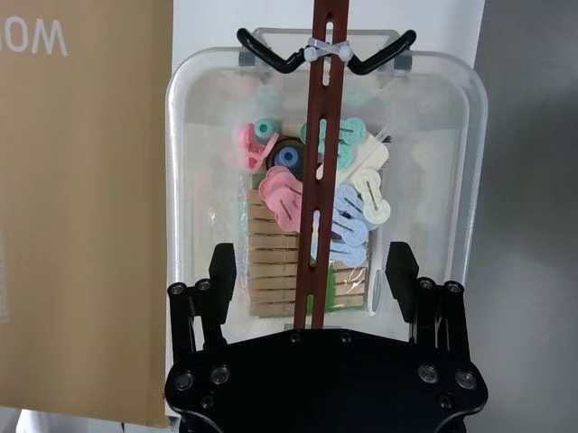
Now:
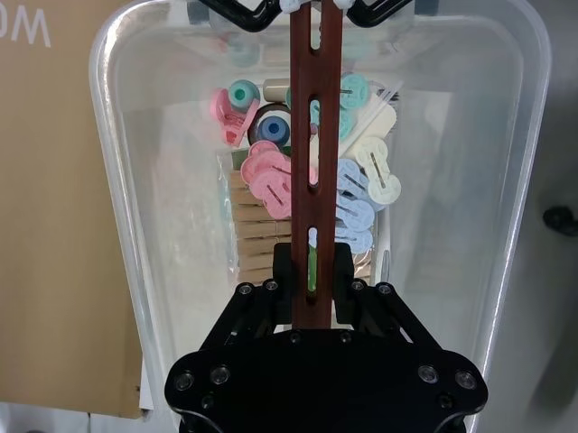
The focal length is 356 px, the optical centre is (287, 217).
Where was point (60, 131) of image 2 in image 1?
[79, 136]
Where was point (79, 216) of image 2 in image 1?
[99, 219]
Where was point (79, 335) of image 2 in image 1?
[105, 340]
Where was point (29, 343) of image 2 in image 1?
[58, 349]
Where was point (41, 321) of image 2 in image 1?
[69, 327]
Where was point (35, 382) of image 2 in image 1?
[66, 390]
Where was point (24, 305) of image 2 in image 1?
[53, 311]
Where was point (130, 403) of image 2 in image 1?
[157, 411]
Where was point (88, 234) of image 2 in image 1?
[109, 238]
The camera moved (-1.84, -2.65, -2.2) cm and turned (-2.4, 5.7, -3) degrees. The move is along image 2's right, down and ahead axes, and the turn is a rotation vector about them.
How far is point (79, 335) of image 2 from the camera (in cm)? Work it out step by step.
Match in image 1: (105, 340)
Lens distortion: small
Corrected for the turn = (105, 340) rotated by (2.4, -5.7, 3) degrees = (54, 319)
Disparity in x = 54 − 79 = -25 px
Pixels from centre = 54 − 287 = -233 px
Depth = (focal length × move right − pixels from centre × move ahead) ÷ disparity = (356 × (-1.84) − (-233) × (-2.2)) ÷ (-25) = (-655.04 − 512.6) ÷ (-25) = -1167.64 ÷ (-25) = 46.7 cm
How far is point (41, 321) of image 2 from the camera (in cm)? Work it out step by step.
Match in image 1: (69, 327)
Lens distortion: small
Corrected for the turn = (69, 327) rotated by (2.4, -5.7, 3) degrees = (14, 305)
Disparity in x = 14 − 41 = -27 px
Pixels from centre = 14 − 287 = -273 px
Depth = (focal length × move right − pixels from centre × move ahead) ÷ disparity = (356 × (-1.84) − (-273) × (-2.2)) ÷ (-27) = (-655.04 − 600.6) ÷ (-27) = -1255.64 ÷ (-27) = 46.5 cm
